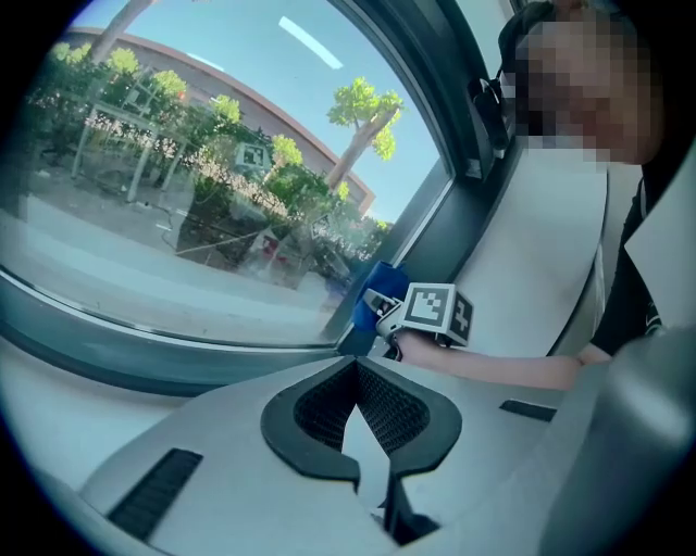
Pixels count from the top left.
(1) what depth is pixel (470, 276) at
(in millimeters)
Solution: 327 mm
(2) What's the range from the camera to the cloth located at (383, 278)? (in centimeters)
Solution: 32.2 cm
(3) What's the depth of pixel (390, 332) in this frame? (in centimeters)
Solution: 22.0 cm
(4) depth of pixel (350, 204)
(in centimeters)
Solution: 32.5 cm
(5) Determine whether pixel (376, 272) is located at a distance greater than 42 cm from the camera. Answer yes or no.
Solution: no
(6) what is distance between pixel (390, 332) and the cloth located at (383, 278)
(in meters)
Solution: 0.127 m
